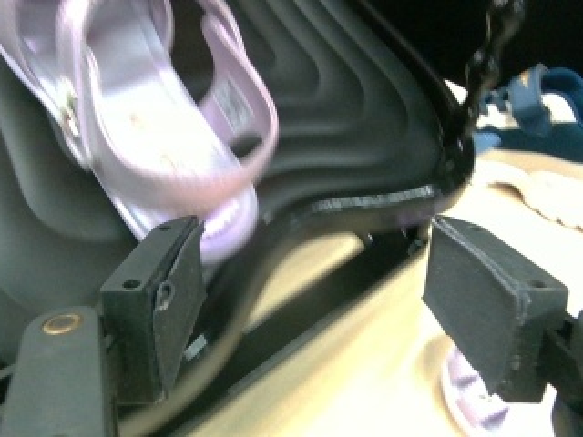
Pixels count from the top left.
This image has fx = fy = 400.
**Question:** Tell me how far into the scene point x=292, y=81 sits, measured from the camera. [inches] Just the number.
**Answer:** 8.8

**Question:** Compute the depth of point x=232, y=135 in camera coordinates. [inches] Just the number.
**Answer:** 6.6

**Question:** Straight-line distance, point x=53, y=304 to point x=272, y=286 (inches)? Just the number.
**Answer:** 6.1

**Question:** How far is it from point x=405, y=248 over to point x=368, y=374 (inches)? Just the number.
**Answer:** 3.8

**Question:** Compare the depth of point x=368, y=374 and point x=53, y=304; which is closer to the camera?
**Answer:** point x=53, y=304

